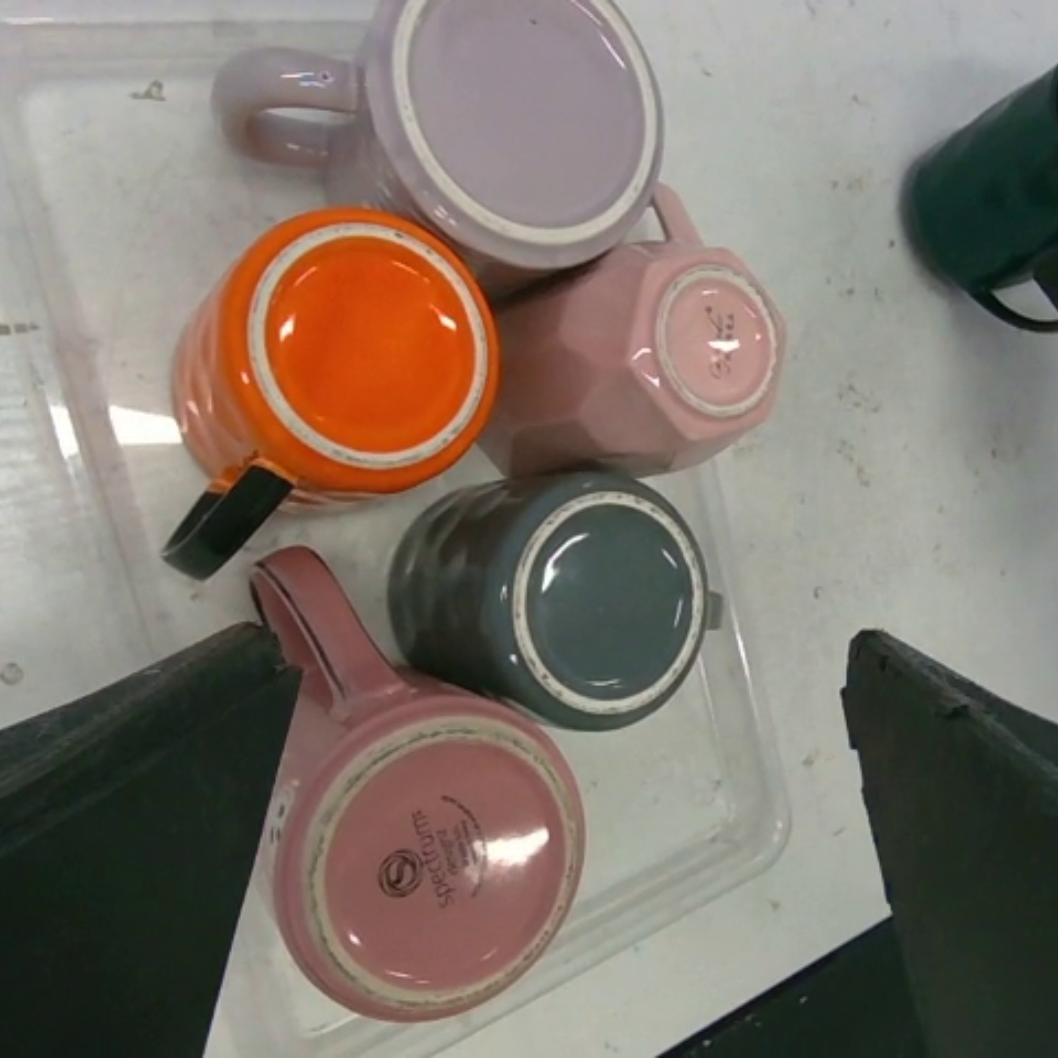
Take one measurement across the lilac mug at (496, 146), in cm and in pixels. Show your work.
Actual size ~ 14.0 cm
Opposite edges: (234, 146), (662, 146)
Apparent size = 662 - 234 = 428 px
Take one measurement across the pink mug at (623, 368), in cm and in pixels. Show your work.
Actual size ~ 7.4 cm
Opposite edges: (558, 284), (697, 464)
Apparent size = sqrt((697 - 558)**2 + (464 - 284)**2) = 227 px
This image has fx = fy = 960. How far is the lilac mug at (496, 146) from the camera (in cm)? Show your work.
Distance = focal length * actual size / apparent size = 960 * 14.0 / 428 = 31.4 cm
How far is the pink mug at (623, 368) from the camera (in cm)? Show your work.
Distance = focal length * actual size / apparent size = 960 * 7.4 / 227 = 31.3 cm
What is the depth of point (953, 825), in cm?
10.4
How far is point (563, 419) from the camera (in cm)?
31.9
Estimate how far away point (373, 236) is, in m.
0.27
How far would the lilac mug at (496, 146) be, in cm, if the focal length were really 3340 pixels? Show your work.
Distance = focal length * actual size / apparent size = 3340 * 14.0 / 428 = 109.3 cm
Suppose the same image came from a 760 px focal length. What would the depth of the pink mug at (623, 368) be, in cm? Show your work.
Distance = focal length * actual size / apparent size = 760 * 7.4 / 227 = 24.8 cm
